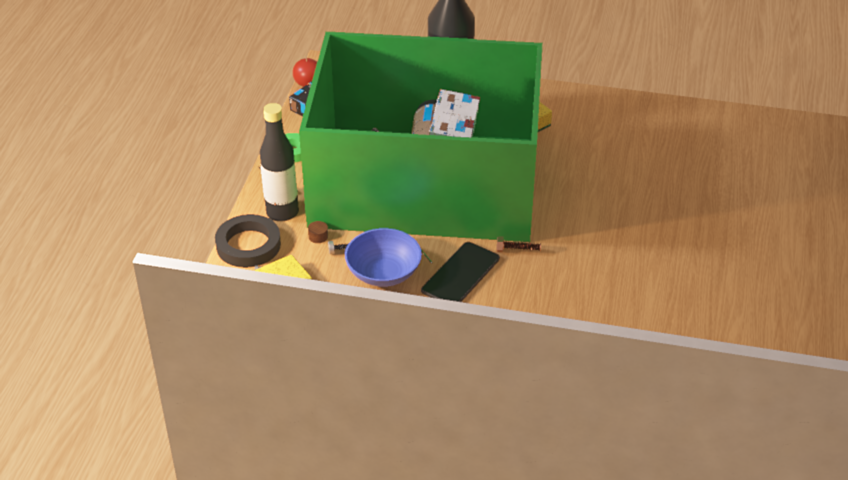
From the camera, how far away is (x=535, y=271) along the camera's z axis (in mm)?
2350

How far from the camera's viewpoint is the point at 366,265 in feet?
7.729

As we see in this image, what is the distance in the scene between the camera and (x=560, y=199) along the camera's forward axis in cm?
249.1

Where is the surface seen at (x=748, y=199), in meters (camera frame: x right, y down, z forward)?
(0.595, -0.074, 2.490)

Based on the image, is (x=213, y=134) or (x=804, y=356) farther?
(x=213, y=134)

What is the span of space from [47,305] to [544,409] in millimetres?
1542

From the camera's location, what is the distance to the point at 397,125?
262.6 centimetres

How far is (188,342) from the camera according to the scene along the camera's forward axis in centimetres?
215.3

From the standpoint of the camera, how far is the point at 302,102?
2653 millimetres

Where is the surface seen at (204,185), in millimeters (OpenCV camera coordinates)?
(-566, -141, 3507)

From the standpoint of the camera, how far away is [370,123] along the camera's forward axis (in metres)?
2.629

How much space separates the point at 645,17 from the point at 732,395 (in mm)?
2303

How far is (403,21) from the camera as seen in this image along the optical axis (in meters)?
4.068

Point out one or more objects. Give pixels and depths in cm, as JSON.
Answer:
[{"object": "bottle", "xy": [278, 168], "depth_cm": 236.5}, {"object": "cylinder", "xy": [317, 232], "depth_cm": 239.2}]

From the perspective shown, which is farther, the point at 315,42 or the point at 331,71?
the point at 315,42

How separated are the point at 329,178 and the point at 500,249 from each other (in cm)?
32.2

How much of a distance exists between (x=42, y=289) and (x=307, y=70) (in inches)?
37.89

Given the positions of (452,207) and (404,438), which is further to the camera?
(452,207)
